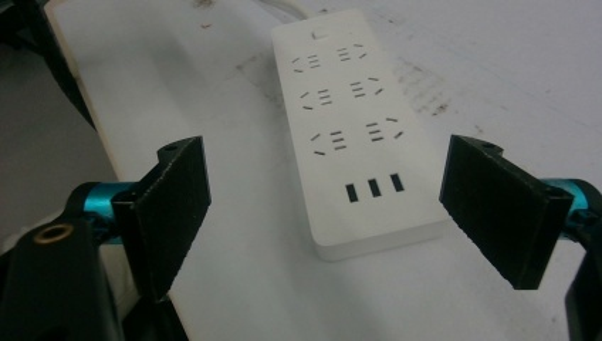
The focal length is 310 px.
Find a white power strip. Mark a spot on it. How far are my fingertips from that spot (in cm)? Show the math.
Where the fingertips would meet: pixel (325, 188), depth ≈ 11.2 cm
White power strip: pixel (371, 166), depth ≈ 19.5 cm
Ahead = object depth - fingertip depth = 19.5 - 11.2 = 8.3 cm
Right of the fingertips ≈ 3.6 cm
Down from the fingertips ≈ -0.9 cm
Total distance = sqrt(ahead^2 + right^2 + down^2) = sqrt(8.3^2 + 3.6^2 + (-0.9)^2) = 9.1 cm
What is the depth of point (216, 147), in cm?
26.1
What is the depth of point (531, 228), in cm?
7.2
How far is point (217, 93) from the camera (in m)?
0.295
